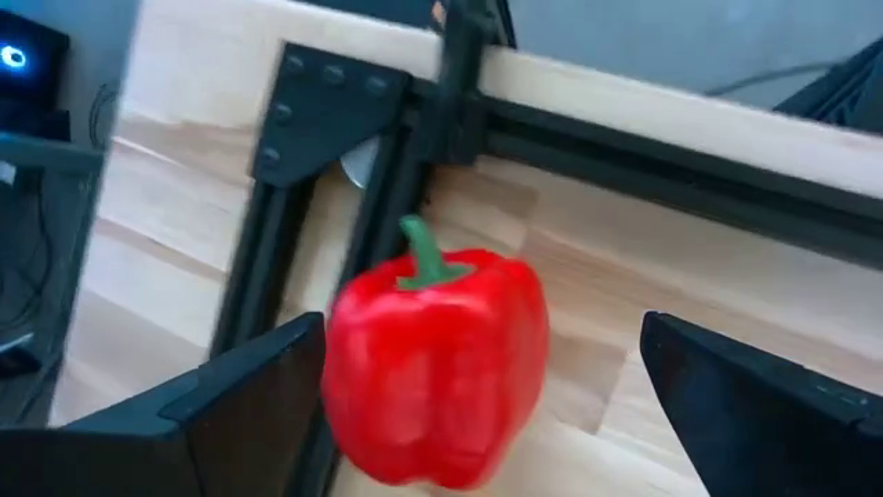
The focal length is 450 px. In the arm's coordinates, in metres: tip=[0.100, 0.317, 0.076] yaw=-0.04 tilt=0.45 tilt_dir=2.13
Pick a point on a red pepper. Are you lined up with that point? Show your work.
Red pepper: at (435, 365)
Where the gripper would land: (499, 320)
Gap right in the picture: about -0.019 m
Gap up in the picture: about -0.013 m
Picture right, in the arm's axes = (cos(yaw), sin(yaw)) = (cos(-0.04), sin(-0.04)) = (0.999, -0.040)
Picture up, in the arm's axes = (-sin(yaw), cos(yaw)) = (0.040, 0.999)
Move = gap right * picture right + gap up * picture up = -0.019 * (0.999, -0.040) + (-0.013) * (0.040, 0.999) = (-0.020, -0.012) m
Goal = tip + move = (0.100, 0.317) + (-0.020, -0.012) = (0.080, 0.305) m
Distance to move = sqrt((-0.020)^2 + (-0.012)^2) = 0.023 m
Lined up (within 0.02 m)? 0.023 >= 0.02, so no
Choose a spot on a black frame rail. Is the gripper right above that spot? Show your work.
Black frame rail: at (378, 210)
Where the gripper would land: (499, 320)
Gap right in the picture: about -0.060 m
Gap up in the picture: about 0.040 m
Picture right, in the arm's axes = (cos(yaw), sin(yaw)) = (cos(-0.04), sin(-0.04)) = (0.999, -0.040)
Picture up, in the arm's axes = (-sin(yaw), cos(yaw)) = (0.040, 0.999)
Move = gap right * picture right + gap up * picture up = -0.060 * (0.999, -0.040) + 0.040 * (0.040, 0.999) = (-0.058, 0.042) m
Goal = tip + move = (0.100, 0.317) + (-0.058, 0.042) = (0.042, 0.359) m
Distance to move = sqrt((-0.058)^2 + 0.042^2) = 0.072 m
Lined up (within 0.02 m)? 0.072 >= 0.02, so no
